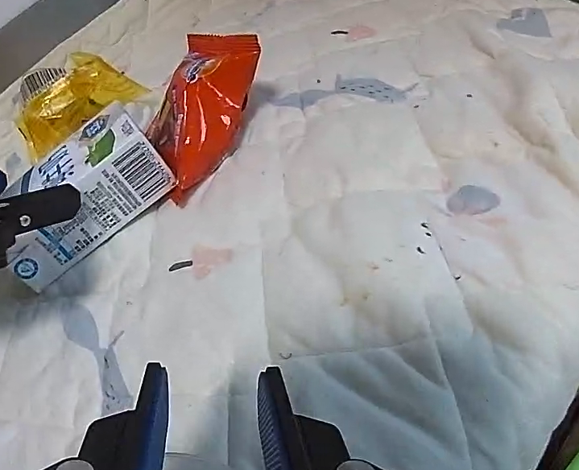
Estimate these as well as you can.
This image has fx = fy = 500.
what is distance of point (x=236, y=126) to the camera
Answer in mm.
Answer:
About 280 millimeters.
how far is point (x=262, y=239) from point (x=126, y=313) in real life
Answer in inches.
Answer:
Approximately 2.9 inches.
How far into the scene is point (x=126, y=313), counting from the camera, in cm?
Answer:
Approximately 22.3 centimeters.
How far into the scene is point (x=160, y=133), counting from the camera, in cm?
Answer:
That's 28.1 centimeters.
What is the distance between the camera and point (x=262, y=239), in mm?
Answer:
Approximately 226 millimeters.
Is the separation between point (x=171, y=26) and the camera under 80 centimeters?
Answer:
Yep
